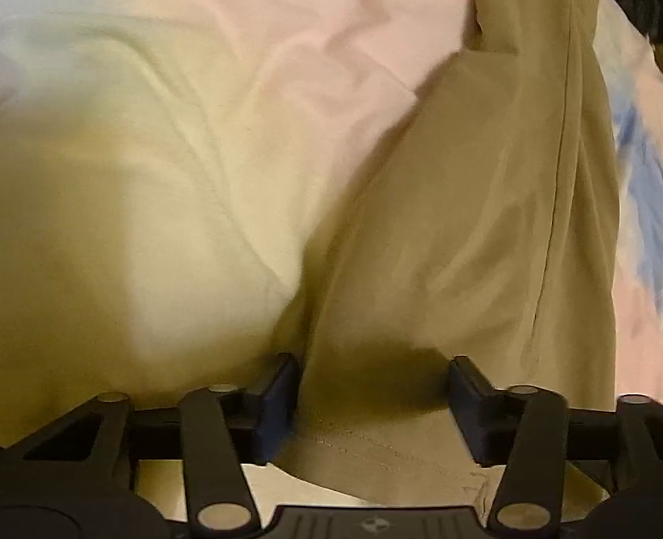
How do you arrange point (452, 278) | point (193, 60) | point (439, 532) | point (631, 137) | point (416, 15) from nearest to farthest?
point (439, 532)
point (193, 60)
point (452, 278)
point (416, 15)
point (631, 137)

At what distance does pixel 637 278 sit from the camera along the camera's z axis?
1.335 feet

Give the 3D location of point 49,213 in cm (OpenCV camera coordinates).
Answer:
(-6.9, -1.3, 11.1)

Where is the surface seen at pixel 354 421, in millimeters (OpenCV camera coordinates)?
(6, 45, 146)

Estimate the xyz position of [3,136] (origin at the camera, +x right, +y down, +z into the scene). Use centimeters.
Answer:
(-8.2, -3.1, 10.5)

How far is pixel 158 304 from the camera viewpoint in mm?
127

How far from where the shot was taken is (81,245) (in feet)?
0.38

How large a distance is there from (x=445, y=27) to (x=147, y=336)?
0.20m

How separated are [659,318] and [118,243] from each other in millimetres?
515

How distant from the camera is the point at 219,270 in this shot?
0.14 m

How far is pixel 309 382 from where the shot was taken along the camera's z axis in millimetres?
143

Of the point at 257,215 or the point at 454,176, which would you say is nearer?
the point at 257,215

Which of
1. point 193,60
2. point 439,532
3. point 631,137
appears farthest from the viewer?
point 631,137

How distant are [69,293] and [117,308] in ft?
0.04

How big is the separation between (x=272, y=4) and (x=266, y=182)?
6.8 centimetres

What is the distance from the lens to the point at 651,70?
55.8 centimetres

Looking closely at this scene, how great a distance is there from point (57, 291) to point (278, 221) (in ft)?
0.24

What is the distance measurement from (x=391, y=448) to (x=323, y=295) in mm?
53

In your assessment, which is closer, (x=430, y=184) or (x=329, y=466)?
(x=329, y=466)

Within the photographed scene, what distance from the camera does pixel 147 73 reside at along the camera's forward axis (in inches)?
5.06

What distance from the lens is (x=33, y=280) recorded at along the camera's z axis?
10.7 cm

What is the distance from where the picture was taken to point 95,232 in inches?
4.62

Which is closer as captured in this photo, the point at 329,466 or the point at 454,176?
the point at 329,466
